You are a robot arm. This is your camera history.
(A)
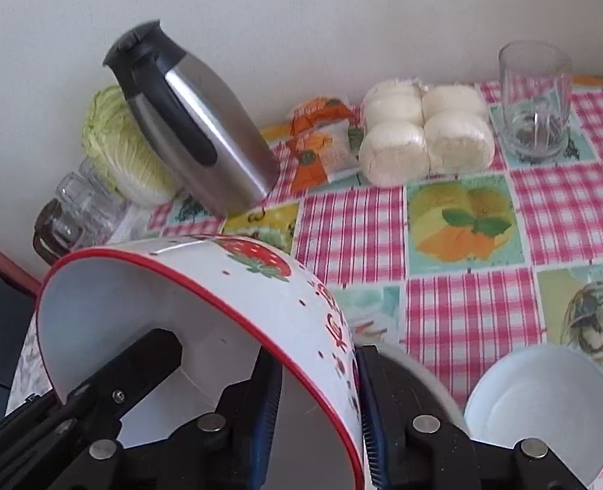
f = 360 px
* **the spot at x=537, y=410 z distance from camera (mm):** 197
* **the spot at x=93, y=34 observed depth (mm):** 461
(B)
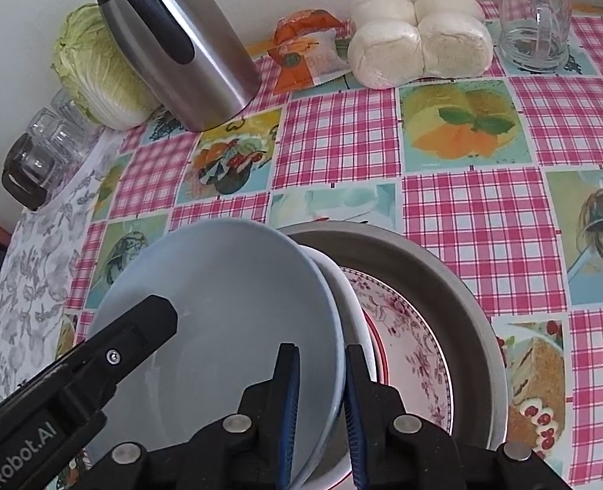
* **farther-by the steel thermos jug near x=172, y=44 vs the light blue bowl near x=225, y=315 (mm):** 132
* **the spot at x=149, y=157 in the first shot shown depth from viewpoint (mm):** 482
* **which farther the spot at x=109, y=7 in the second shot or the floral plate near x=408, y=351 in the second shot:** spot at x=109, y=7 in the second shot
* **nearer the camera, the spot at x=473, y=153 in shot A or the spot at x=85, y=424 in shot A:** spot at x=85, y=424 in shot A
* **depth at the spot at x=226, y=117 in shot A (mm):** 397
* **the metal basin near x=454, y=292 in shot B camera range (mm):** 183
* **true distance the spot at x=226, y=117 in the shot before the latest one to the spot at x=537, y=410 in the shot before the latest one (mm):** 419
